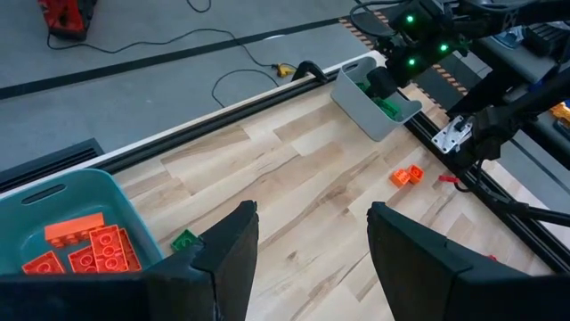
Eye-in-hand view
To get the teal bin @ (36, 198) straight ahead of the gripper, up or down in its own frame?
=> Down
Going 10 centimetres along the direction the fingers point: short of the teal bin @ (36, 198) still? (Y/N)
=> Y
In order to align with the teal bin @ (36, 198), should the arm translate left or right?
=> Left
